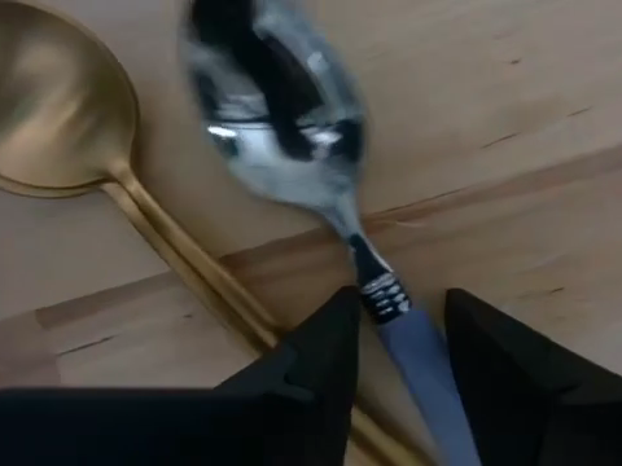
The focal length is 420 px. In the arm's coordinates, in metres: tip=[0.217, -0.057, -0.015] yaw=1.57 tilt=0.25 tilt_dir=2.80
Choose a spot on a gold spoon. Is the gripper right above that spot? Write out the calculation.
Gold spoon: pixel (69, 143)
Where the gripper would land: (408, 310)
Error right in the picture ≈ -0.077 m
Error up in the picture ≈ 0.041 m
Picture right, in the arm's axes = (cos(yaw), sin(yaw)) = (cos(1.57), sin(1.57)) = (0.001, 1.000)
Picture up, in the arm's axes = (-sin(yaw), cos(yaw)) = (-1.000, 0.001)
Move = error right * picture right + error up * picture up = -0.077 * (0.001, 1.000) + 0.041 * (-1.000, 0.001) = (-0.041, -0.077) m
Goal = tip + move = (0.217, -0.057) + (-0.041, -0.077) = (0.176, -0.134) m
Distance to move = sqrt((-0.041)^2 + (-0.077)^2) = 0.087 m
Lined up (within 0.02 m)? 0.087 >= 0.02, so no
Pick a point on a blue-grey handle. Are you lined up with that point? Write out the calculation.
Blue-grey handle: pixel (429, 368)
Where the gripper would land: (408, 310)
Error right in the picture ≈ 0.005 m
Error up in the picture ≈ -0.014 m
Picture right, in the arm's axes = (cos(yaw), sin(yaw)) = (cos(1.57), sin(1.57)) = (0.001, 1.000)
Picture up, in the arm's axes = (-sin(yaw), cos(yaw)) = (-1.000, 0.001)
Move = error right * picture right + error up * picture up = 0.005 * (0.001, 1.000) + (-0.014) * (-1.000, 0.001) = (0.014, 0.005) m
Goal = tip + move = (0.217, -0.057) + (0.014, 0.005) = (0.231, -0.052) m
Distance to move = sqrt(0.014^2 + 0.005^2) = 0.015 m
Lined up (within 0.02 m)? 0.015 < 0.02, so yes
